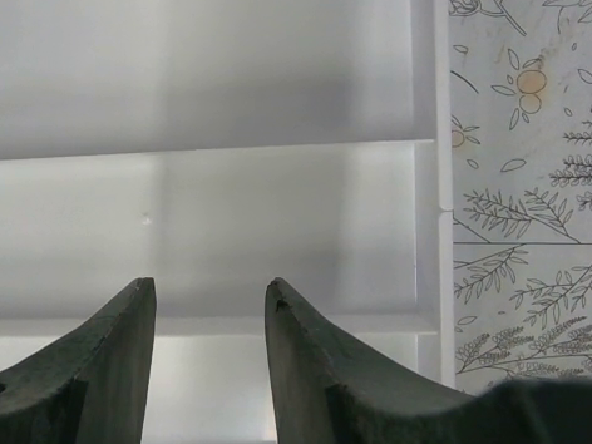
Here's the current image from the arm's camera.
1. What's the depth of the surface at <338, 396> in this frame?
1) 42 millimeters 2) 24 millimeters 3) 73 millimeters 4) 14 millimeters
3
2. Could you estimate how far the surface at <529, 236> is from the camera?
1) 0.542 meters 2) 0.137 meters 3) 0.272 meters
3
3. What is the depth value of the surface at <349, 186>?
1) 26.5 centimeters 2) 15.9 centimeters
1
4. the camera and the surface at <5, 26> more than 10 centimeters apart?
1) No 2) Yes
2
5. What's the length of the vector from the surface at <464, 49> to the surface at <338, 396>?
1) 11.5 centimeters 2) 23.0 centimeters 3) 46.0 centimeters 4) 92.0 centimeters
2
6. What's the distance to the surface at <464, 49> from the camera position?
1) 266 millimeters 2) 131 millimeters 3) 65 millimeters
1
